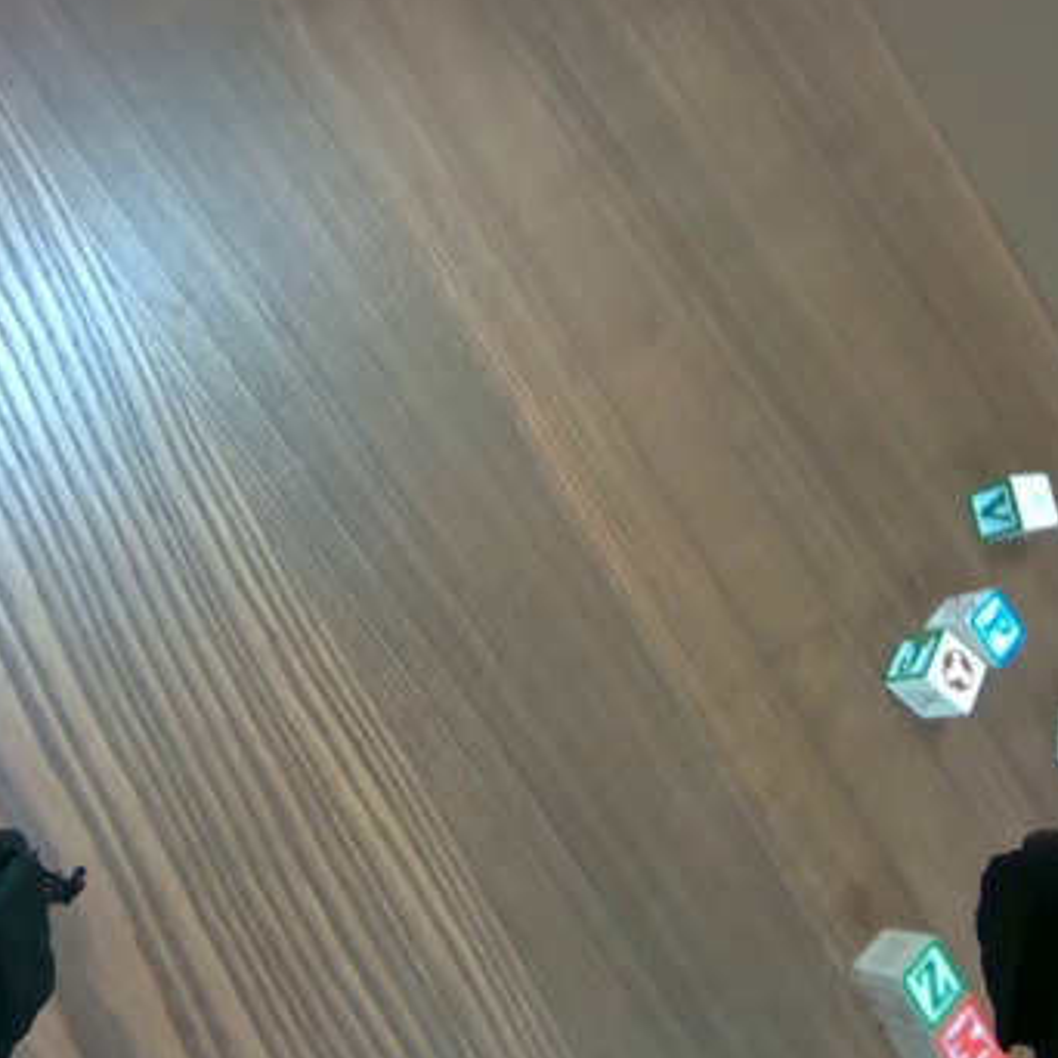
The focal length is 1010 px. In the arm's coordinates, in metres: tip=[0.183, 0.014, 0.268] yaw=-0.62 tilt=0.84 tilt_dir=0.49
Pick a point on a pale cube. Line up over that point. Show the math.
Pale cube: pixel (935, 675)
Spot straight below the gripper: (160, 831)
Error right in the image ≈ 0.337 m
Error up in the image ≈ 0.071 m
Image right, in the arm's axes = (cos(yaw), sin(yaw)) = (cos(-0.62), sin(-0.62)) = (0.814, -0.581)
Image up, in the arm's axes = (-sin(yaw), cos(yaw)) = (0.581, 0.814)
Move = error right * image right + error up * image up = 0.337 * (0.814, -0.581) + 0.071 * (0.581, 0.814) = (0.316, -0.138) m
Target = tip + move = (0.183, 0.014) + (0.316, -0.138) = (0.499, -0.124) m
Distance to move = sqrt(0.316^2 + (-0.138)^2) = 0.345 m
Lined up already (within 0.02 m)? 0.345 >= 0.02, so no
